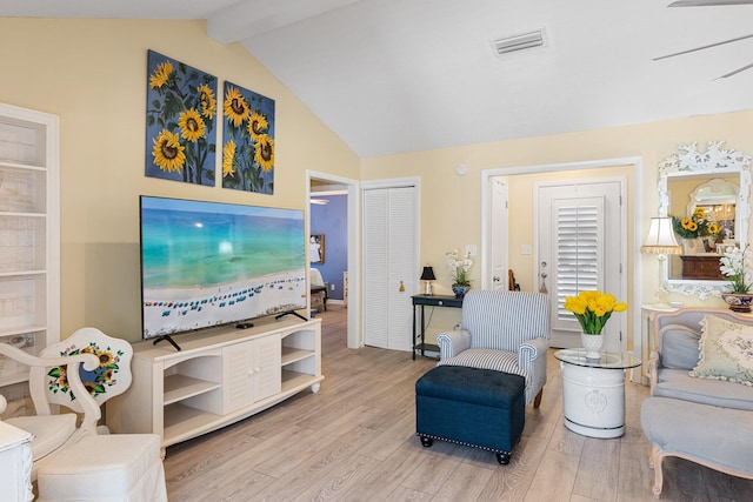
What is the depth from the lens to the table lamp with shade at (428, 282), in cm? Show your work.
Opposite edges: (431, 266), (424, 293)
Real span across the line of sight ≈ 32.8 cm
Span in pixels = √((431 - 424)² + (293 - 266)²) = 28 px
Focal length ≈ 430 px
Distance = focal length · real span / span in pixels = 430 · 32.8 / 28 = 503.7 cm
